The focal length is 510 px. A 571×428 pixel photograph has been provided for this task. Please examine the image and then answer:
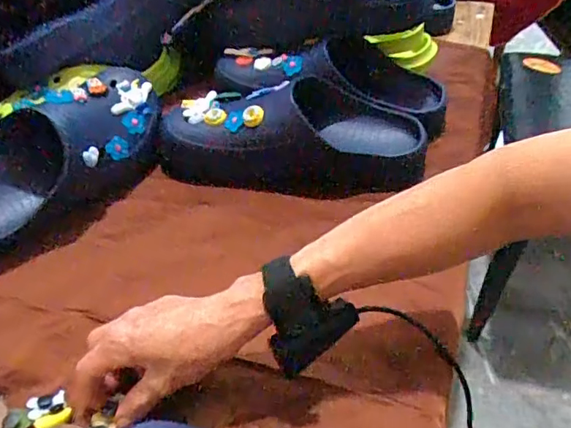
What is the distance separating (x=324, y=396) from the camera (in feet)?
1.320

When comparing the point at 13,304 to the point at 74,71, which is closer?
the point at 13,304

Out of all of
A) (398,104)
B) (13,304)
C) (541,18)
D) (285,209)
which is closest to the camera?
(13,304)

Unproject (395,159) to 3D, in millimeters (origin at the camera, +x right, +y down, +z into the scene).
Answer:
(122, -60, 547)

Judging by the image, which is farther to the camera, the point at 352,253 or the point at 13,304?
the point at 13,304

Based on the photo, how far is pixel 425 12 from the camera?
771 millimetres

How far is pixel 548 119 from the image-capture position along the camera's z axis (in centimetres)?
97.3

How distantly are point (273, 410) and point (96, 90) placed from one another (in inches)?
14.85

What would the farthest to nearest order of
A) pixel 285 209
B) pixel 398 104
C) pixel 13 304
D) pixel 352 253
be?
pixel 398 104
pixel 285 209
pixel 13 304
pixel 352 253

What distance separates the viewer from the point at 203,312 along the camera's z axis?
36.7 centimetres

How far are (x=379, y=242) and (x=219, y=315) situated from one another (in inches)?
4.81

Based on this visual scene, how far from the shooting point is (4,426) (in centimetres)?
39.9

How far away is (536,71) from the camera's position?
3.334ft

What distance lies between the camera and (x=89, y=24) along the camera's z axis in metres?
0.630

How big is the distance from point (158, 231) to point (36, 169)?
138mm

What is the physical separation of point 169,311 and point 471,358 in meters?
0.862

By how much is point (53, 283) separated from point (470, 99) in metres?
0.553

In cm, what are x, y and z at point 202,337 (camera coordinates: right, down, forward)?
(-5.6, 8.5, 35.8)

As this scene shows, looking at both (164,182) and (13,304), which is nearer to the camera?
(13,304)

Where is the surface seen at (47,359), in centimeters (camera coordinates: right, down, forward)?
(-19.6, 12.0, 44.3)

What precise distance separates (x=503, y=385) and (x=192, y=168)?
0.806 m

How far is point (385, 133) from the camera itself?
575 millimetres

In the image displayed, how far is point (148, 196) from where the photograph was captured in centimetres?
57.1
